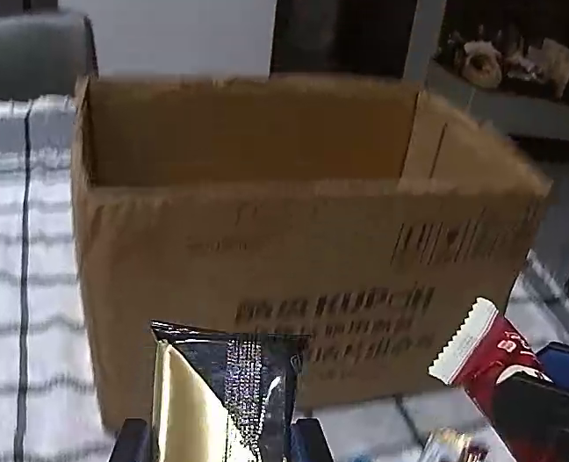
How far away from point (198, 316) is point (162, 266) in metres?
0.03

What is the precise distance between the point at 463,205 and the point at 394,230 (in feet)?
0.12

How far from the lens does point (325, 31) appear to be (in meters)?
3.54

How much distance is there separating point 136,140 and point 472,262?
210 millimetres

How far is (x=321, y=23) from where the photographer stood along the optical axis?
3.50 meters

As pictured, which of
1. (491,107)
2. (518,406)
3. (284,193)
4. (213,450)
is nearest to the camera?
(213,450)

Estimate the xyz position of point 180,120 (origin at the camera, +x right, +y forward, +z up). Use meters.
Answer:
(-0.063, 0.328, 0.069)

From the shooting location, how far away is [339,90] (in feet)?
1.14

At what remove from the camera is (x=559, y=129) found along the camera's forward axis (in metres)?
2.47

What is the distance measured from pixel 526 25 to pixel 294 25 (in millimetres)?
1584

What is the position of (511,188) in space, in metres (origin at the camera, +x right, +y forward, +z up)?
(0.109, 0.243, 0.023)

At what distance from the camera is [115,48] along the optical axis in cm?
135.7

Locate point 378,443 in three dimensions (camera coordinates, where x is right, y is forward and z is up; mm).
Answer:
(57, 294, -122)

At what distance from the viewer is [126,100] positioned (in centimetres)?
31.0

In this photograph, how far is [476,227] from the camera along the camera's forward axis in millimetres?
249

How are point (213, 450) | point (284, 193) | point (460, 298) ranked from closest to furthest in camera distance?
1. point (213, 450)
2. point (284, 193)
3. point (460, 298)

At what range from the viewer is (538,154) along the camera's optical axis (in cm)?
262.9

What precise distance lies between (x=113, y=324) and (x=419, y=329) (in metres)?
0.16

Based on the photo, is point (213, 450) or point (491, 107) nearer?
point (213, 450)

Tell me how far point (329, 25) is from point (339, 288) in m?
3.59

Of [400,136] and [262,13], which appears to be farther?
[262,13]

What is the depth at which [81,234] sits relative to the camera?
0.20 meters

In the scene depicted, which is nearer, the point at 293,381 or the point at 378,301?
the point at 293,381
